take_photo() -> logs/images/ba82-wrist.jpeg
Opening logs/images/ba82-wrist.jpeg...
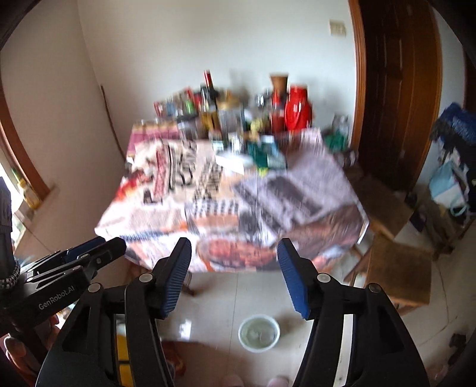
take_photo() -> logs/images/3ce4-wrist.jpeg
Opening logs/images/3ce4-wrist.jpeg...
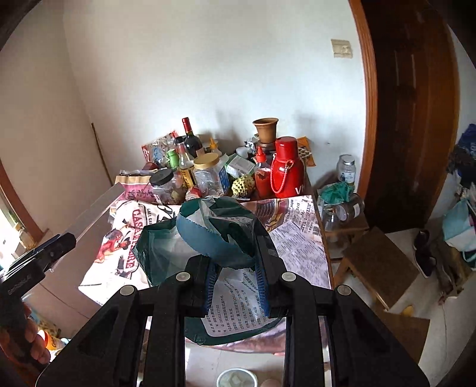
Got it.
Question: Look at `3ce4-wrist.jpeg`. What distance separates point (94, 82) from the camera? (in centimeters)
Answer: About 67.0cm.

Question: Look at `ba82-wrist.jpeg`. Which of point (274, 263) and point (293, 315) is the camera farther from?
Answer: Point (293, 315).

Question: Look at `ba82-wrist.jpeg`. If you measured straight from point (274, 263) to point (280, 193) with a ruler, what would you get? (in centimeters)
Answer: About 18.3cm.

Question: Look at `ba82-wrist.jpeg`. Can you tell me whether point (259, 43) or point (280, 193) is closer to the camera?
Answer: Point (280, 193).

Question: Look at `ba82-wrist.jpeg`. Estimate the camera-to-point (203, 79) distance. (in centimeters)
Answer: About 80.5cm.

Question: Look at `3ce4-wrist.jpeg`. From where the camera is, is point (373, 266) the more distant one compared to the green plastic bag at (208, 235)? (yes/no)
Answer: Yes.

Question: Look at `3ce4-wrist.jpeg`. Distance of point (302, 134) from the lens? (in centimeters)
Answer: About 75.4cm.

